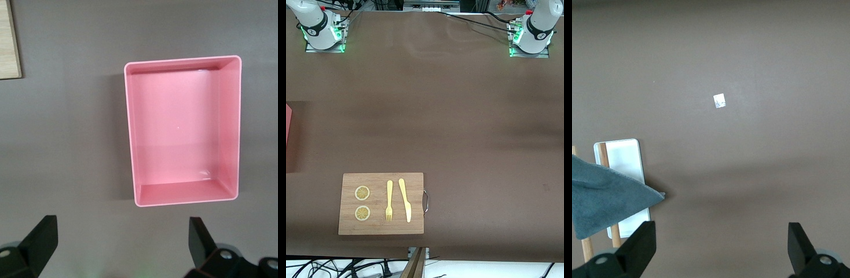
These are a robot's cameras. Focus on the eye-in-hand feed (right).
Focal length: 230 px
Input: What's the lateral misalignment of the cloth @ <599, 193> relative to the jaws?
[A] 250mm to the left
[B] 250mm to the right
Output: A
